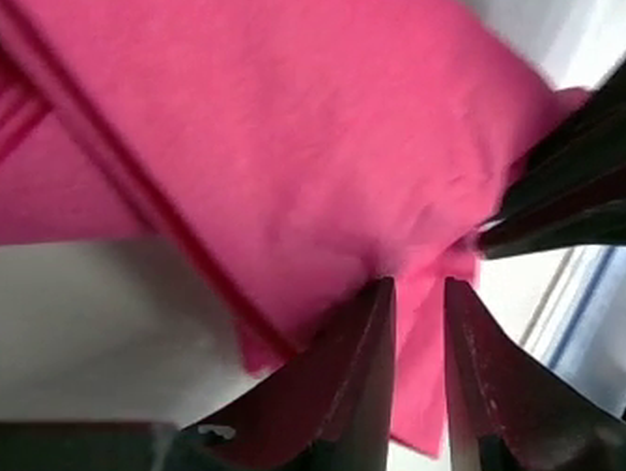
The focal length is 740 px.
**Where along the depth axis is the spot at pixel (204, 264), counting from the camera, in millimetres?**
115 millimetres

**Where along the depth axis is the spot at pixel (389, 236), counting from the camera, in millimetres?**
146 millimetres

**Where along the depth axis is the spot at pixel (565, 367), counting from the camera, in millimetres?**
389 millimetres

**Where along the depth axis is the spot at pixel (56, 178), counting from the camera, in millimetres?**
92 millimetres

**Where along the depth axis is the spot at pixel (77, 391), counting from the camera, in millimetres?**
108 millimetres

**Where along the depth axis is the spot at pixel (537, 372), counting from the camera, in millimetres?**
93 millimetres

